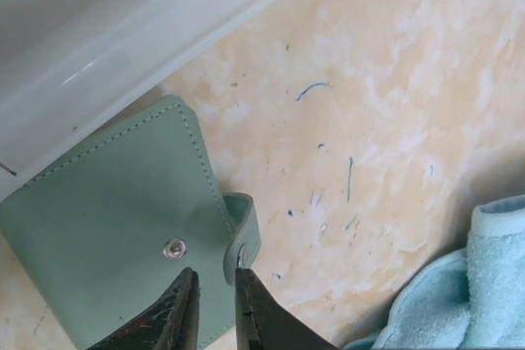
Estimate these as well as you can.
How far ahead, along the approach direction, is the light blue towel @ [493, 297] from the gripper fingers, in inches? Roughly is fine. 2 inches
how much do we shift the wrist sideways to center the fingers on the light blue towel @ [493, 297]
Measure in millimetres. right: 175 millimetres
